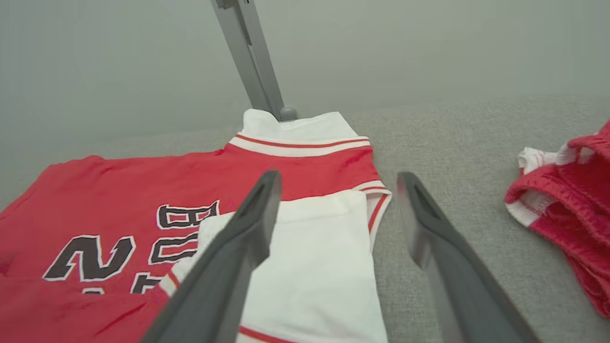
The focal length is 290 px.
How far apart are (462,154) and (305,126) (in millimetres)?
186

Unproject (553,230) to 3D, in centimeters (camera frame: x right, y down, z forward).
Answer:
(16.3, 3.9, 18.0)

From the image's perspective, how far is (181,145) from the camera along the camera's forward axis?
39.8 cm

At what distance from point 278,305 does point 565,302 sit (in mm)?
168

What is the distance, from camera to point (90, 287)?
0.779 feet

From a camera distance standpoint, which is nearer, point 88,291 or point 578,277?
point 578,277

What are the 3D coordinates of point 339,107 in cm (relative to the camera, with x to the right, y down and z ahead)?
(8.2, -15.1, 68.4)

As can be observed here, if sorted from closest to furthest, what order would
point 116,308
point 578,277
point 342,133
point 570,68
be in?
point 578,277
point 116,308
point 342,133
point 570,68

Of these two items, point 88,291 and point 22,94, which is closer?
point 88,291

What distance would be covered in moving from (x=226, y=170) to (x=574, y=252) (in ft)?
0.92

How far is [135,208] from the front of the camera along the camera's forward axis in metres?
0.30

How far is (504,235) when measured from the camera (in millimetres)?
196

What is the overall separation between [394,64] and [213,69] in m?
0.39

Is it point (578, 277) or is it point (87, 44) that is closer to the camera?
point (578, 277)

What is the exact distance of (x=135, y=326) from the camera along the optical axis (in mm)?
199

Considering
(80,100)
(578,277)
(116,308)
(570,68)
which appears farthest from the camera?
(80,100)

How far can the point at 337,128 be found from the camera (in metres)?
0.34

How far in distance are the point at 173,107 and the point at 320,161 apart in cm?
56.3

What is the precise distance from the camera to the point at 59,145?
815 mm

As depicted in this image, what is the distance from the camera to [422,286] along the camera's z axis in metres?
0.18

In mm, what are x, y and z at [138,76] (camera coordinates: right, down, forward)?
(-373, -213, 671)

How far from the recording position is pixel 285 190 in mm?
264

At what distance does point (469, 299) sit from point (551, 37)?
0.72 m
